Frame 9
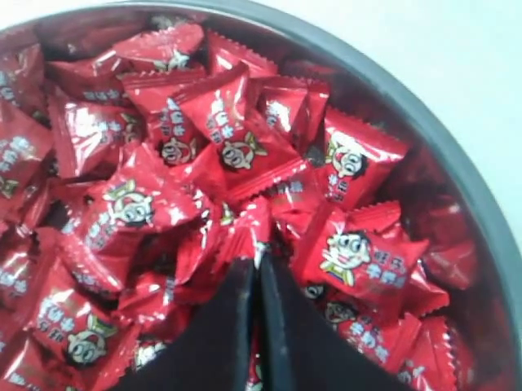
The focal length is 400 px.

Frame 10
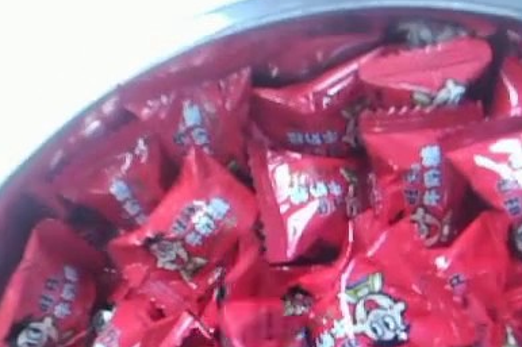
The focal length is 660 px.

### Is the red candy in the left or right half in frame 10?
Right

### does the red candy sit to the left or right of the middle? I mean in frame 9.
Left

